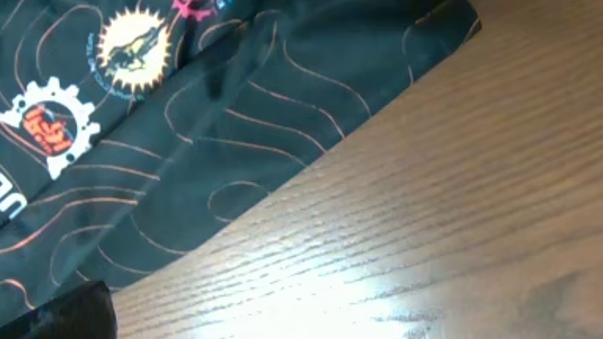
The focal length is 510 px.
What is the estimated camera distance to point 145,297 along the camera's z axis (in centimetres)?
26.9

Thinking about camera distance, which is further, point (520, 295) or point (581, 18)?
point (520, 295)

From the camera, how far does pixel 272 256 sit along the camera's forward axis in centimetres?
26.0

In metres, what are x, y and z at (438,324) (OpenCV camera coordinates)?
(0.070, 0.078, 0.256)

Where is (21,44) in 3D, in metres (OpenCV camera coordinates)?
(-0.134, -0.061, 0.257)

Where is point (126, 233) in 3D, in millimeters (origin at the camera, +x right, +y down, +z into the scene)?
(-85, 31, 264)

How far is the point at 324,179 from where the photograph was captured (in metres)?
0.252

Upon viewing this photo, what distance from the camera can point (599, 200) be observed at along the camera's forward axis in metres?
0.239

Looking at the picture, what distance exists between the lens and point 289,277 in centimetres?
26.0

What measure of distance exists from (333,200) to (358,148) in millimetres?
28

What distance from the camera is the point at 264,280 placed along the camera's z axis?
262mm

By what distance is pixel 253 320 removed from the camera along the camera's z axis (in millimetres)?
265

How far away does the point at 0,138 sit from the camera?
0.871 feet

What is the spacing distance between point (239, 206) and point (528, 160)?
0.472ft

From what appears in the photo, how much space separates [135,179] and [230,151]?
0.159 ft

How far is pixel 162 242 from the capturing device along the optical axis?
263mm

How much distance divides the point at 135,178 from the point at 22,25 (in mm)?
91

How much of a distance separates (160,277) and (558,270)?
19.9 centimetres

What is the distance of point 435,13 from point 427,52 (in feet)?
0.061
